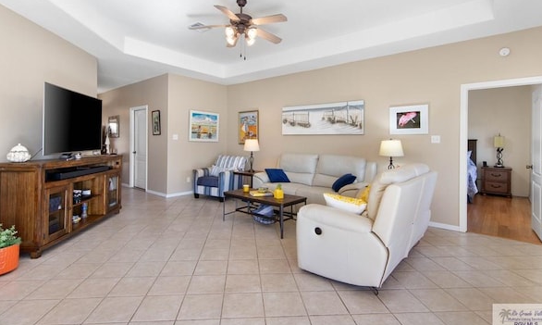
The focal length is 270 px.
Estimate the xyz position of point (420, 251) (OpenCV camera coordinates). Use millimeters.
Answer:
(1598, 949, 2993)

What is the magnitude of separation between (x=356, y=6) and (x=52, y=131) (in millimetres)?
3807

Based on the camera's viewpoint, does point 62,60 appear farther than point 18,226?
Yes

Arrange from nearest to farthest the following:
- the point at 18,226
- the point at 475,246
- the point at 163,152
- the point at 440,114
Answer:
the point at 18,226, the point at 475,246, the point at 440,114, the point at 163,152

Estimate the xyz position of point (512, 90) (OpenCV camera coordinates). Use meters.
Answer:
(5.23, -1.56, 6.03)

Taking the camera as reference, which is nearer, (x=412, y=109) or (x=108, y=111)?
(x=412, y=109)

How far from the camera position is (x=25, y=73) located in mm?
3059

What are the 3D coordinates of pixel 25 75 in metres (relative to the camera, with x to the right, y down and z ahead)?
(-2.80, -0.99, 3.06)

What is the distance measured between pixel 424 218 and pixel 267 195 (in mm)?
1839

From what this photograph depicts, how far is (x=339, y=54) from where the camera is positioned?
169 inches

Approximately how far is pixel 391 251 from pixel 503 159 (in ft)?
19.7

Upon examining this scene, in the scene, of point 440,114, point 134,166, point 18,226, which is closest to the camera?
point 18,226

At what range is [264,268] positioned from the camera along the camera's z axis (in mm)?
2517

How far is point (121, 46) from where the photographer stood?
4.16 meters

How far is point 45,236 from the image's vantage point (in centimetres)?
272

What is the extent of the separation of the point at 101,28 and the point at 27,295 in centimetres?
328

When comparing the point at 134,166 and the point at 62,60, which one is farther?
the point at 134,166

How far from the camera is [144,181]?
20.7 feet

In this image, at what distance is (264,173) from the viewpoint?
506 cm

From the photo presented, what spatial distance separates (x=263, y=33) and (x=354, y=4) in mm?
1136

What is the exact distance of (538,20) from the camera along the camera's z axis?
306 centimetres

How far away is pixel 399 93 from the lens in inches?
164

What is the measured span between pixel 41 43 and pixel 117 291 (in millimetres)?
3147
